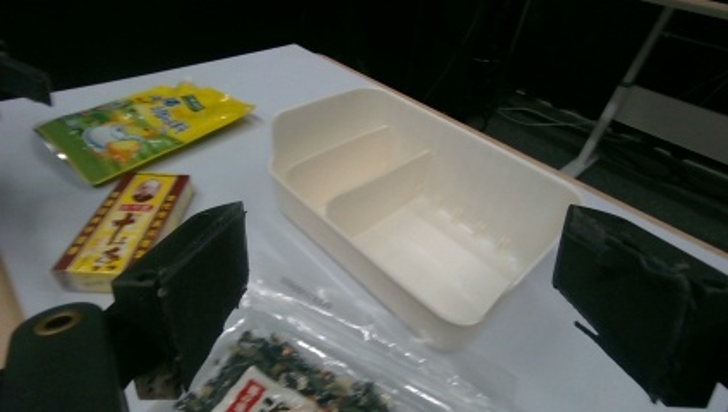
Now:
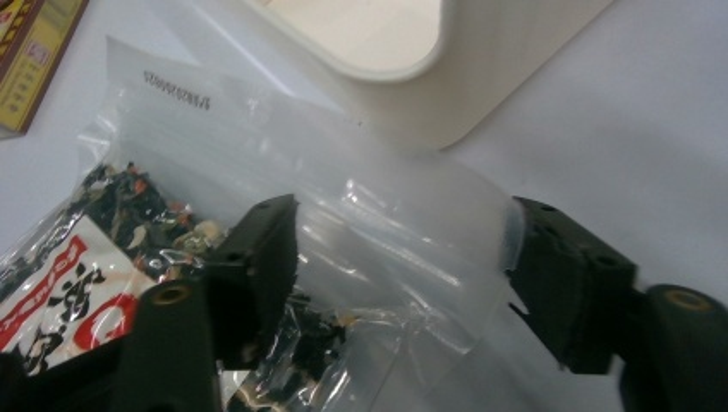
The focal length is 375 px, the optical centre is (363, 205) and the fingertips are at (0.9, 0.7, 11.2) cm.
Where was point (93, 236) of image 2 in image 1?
[265, 380]
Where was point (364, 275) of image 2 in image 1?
out of view
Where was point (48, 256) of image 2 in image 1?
[228, 392]
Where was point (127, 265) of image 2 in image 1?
[305, 400]
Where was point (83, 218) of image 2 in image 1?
[251, 368]
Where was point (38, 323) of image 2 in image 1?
out of view
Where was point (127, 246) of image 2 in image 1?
[297, 388]
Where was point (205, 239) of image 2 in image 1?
[345, 386]
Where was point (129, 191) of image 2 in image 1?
[279, 352]
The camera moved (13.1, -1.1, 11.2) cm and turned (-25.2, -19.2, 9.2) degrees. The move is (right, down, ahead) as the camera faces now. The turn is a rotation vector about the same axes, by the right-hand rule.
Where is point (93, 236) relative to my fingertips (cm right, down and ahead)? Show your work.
In image 1: (265, 380)
Lens distortion: small
Without the rotation = (265, 380) rotated by (25.2, 19.2, -9.2) degrees = (411, 204)
Shift in x = 411 − 93 = 318 px
Pixels from centre = 411 − 363 = 48 px
Depth = (focal length × move right − pixels from centre × move ahead) ÷ shift = (375 × 13.1 − 48 × 11.2) ÷ 318 = (4912.5 − 537.6) ÷ 318 = 4374.9 ÷ 318 = 13.8 cm
Right of the camera = (x − centre x) × depth ÷ focal length = (93 − 363) × 13.8 ÷ 375 = -9.9 cm
Down from the camera = (y − centre y) × depth ÷ focal length = (236 − 205) × 13.8 ÷ 375 = 1.1 cm
From the fingertips = (right, down, depth) − fingertips = (-9.9, 1.1, 13.8) − (0.9, 0.7, 11.2) = (-10.8, 0.4, 2.6) cm
Would closing now pinch that exact spot? no
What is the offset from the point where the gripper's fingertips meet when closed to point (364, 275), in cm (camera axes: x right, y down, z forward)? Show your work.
In image 1: out of view, so can't triangulate
Estimated depth ≈ 9.9 cm
Right of the camera = (x − centre x) × depth ÷ focal length = (364 − 363) × 9.9 ÷ 375 = 0.0 cm
Down from the camera = (y − centre y) × depth ÷ focal length = (275 − 205) × 9.9 ÷ 375 = 1.8 cm
From the fingertips = (right, down, depth) − fingertips = (0.0, 1.8, 9.9) − (0.9, 0.7, 11.2) = (-0.9, 1.1, -1.3) cm
Would closing now pinch that exact spot? yes
